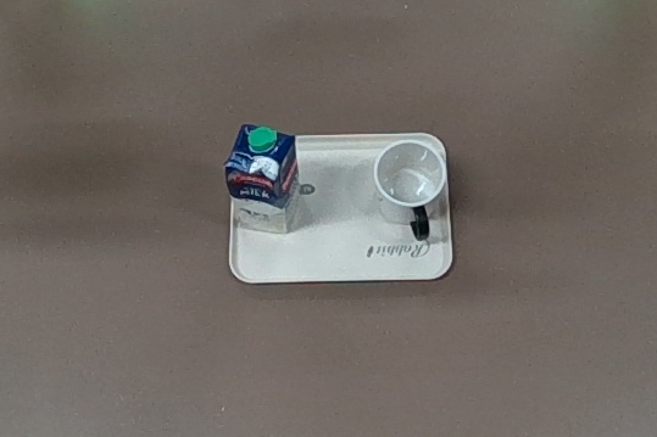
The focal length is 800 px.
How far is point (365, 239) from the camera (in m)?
1.11
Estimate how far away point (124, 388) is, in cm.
105.7
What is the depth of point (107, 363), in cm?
107.4
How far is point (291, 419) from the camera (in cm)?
103.8
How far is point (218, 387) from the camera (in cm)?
105.5
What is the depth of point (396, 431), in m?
1.03
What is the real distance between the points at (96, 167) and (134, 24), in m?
0.24
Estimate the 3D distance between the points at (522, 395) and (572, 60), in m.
0.52
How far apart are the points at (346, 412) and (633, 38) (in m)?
0.71
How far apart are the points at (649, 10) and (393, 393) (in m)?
0.72
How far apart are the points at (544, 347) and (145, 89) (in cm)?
68.8
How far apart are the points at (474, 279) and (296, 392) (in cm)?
28.5
